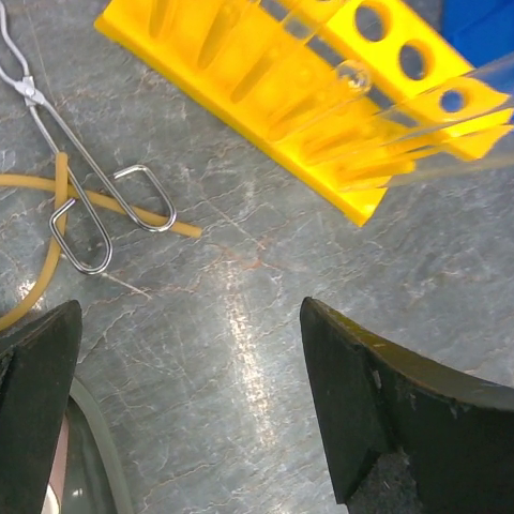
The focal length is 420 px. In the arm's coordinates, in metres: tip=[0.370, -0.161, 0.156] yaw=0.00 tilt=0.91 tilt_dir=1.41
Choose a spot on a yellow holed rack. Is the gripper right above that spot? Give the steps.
Yellow holed rack: at (240, 58)
Going straight down, the gripper lands at: (151, 287)
Offset right in the image ≈ 0.054 m
Offset up in the image ≈ 0.150 m
Image right, in the arm's axes = (cos(yaw), sin(yaw)) = (cos(0.00), sin(0.00)) = (1.000, 0.000)
Image up, in the arm's axes = (-sin(yaw), cos(yaw)) = (0.000, 1.000)
Move = offset right × image right + offset up × image up = 0.054 × (1.000, 0.000) + 0.150 × (0.000, 1.000) = (0.054, 0.150) m
Target = tip + move = (0.370, -0.161) + (0.054, 0.150) = (0.424, -0.011) m
Distance to move = √(0.054² + 0.150²) = 0.159 m
Lined up (within 0.02 m)? 0.159 ≥ 0.02, so no
